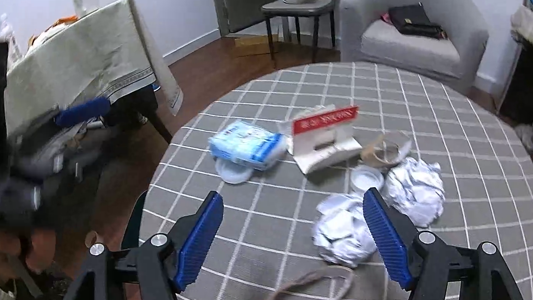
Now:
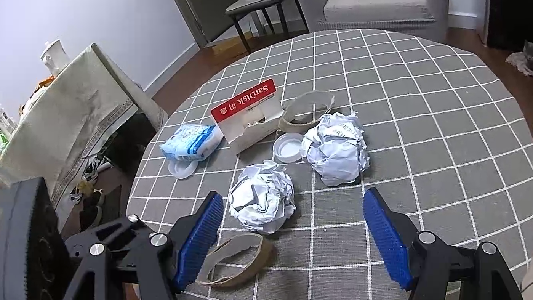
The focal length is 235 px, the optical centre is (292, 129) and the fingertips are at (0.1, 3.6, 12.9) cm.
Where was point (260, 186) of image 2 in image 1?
[361, 220]
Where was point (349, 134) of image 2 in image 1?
[437, 184]
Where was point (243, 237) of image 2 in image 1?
[330, 269]
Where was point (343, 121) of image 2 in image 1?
[428, 169]
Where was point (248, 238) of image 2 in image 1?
[335, 270]
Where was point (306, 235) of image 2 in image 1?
[382, 270]
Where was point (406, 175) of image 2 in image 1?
[462, 226]
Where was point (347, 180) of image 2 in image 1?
[420, 223]
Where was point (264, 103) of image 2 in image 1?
[341, 126]
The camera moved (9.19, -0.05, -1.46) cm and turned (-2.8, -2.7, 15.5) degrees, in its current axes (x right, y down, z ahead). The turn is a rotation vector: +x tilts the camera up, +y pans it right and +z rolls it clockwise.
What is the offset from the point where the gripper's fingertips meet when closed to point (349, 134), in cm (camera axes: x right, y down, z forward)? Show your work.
Same point in image 1: (437, 184)
Lens distortion: too large to triangulate
Depth by eye ≈ 17.5 cm
Right of the camera ≈ 4.4 cm
Down from the camera ≈ 0.4 cm
From the fingertips = (right, down, depth) - fingertips = (4.4, 0.4, 17.5) - (0.1, 3.6, 12.9) = (4.3, -3.2, 4.6) cm
Between the fingers? no
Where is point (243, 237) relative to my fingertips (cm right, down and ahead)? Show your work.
Same point in image 1: (330, 269)
Lens distortion: too large to triangulate
Depth by eye ≈ 15.9 cm
Right of the camera ≈ -3.7 cm
Down from the camera ≈ 8.1 cm
From the fingertips = (right, down, depth) - fingertips = (-3.7, 8.1, 15.9) - (0.1, 3.6, 12.9) = (-3.8, 4.5, 3.0) cm
Between the fingers? no
